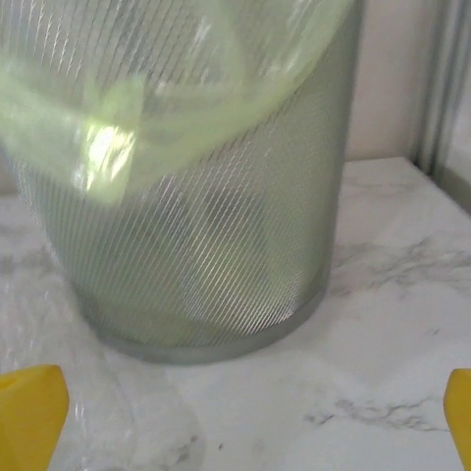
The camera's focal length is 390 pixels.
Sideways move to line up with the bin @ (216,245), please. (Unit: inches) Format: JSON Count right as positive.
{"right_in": -0.8}
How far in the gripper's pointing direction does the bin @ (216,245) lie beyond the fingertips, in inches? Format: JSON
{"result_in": 4.0}
